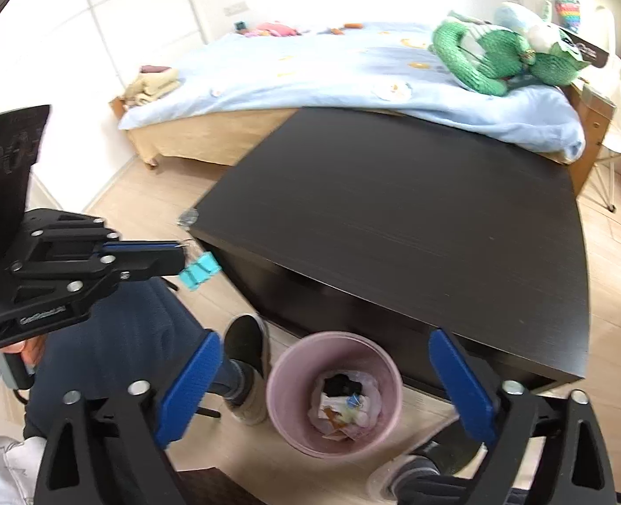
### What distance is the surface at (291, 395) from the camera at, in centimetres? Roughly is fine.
around 46 centimetres

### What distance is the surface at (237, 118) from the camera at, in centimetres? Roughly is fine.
around 72 centimetres

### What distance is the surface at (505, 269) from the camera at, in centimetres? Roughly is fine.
around 24 centimetres

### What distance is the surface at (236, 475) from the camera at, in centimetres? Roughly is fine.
around 47 centimetres

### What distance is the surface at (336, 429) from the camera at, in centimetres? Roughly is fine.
around 47 centimetres

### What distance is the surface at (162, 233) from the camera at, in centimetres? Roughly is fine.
around 103 centimetres

